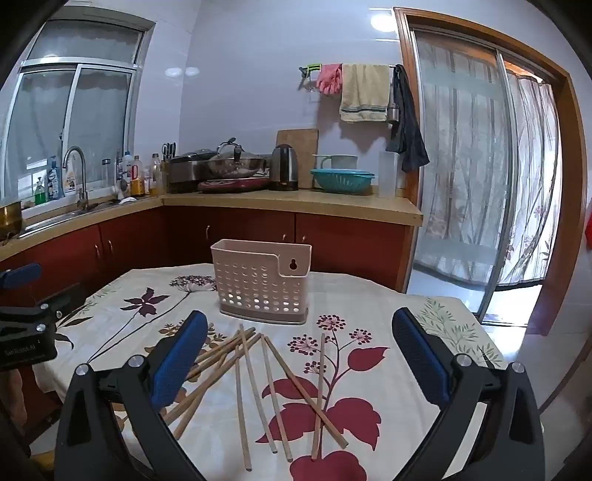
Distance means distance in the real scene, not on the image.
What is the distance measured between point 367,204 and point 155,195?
1098mm

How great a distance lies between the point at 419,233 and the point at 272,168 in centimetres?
100.4

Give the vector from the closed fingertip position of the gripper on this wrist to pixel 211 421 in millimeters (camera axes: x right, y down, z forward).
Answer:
(-112, 183, 83)

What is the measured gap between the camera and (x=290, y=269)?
1.468ft

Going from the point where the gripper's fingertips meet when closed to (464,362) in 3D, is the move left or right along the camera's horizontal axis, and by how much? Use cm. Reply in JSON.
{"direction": "right", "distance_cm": 6.2}

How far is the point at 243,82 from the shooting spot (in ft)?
3.974

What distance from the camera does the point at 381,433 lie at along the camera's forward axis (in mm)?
199

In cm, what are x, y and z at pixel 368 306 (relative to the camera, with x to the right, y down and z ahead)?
(15.9, 13.0, 48.6)

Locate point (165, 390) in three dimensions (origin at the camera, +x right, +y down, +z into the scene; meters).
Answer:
(-0.050, 0.053, 0.063)

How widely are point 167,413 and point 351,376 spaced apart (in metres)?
0.275

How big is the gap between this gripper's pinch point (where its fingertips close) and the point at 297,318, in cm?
31.2

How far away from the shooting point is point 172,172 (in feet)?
3.607

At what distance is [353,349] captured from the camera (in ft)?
1.171

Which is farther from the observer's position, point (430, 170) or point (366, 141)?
point (430, 170)

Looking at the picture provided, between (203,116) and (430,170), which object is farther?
(203,116)

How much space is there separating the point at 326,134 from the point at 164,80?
1421mm

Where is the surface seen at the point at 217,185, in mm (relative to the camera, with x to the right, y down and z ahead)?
(-369, -295, 964)

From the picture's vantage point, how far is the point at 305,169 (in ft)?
3.902

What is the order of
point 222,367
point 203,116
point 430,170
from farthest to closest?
1. point 203,116
2. point 430,170
3. point 222,367

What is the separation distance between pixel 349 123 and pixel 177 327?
121.8 centimetres

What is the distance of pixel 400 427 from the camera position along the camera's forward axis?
201mm

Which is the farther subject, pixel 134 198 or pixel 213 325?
pixel 134 198

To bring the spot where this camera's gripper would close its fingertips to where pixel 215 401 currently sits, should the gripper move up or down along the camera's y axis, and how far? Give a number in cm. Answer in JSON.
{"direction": "down", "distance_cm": 17.1}

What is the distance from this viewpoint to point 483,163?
1022 millimetres

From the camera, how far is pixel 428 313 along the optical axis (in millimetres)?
445

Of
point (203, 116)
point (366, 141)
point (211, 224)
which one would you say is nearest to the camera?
point (211, 224)

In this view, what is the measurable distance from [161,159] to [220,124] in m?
0.485
